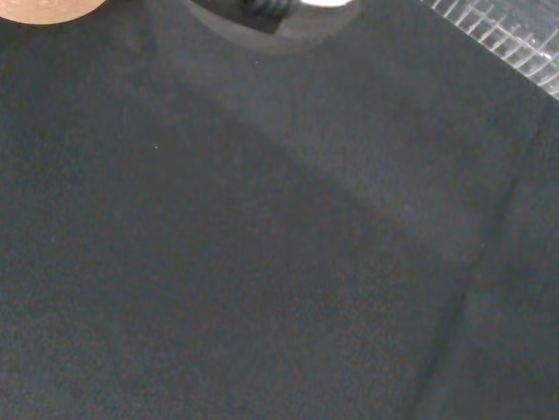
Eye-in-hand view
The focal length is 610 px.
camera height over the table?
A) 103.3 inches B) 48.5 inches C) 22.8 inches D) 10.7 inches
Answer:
D
